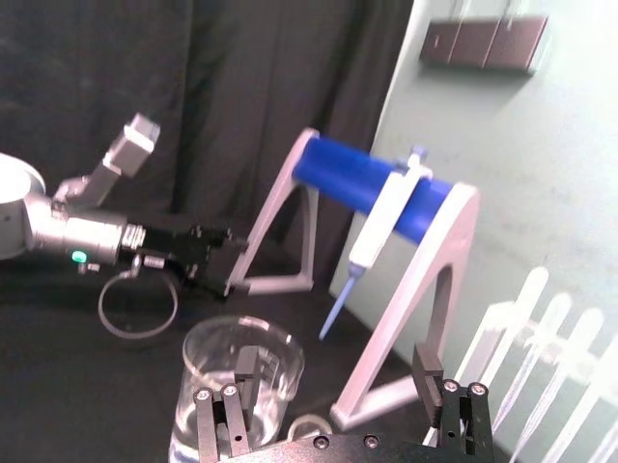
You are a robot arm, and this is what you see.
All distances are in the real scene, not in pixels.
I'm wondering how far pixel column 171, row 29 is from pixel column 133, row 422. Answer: 697 millimetres
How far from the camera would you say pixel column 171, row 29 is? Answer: 733 millimetres
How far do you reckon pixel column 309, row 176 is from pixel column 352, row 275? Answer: 191 millimetres
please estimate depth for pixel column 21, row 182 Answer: 377 millimetres
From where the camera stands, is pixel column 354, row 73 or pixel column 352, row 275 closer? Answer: pixel column 352, row 275
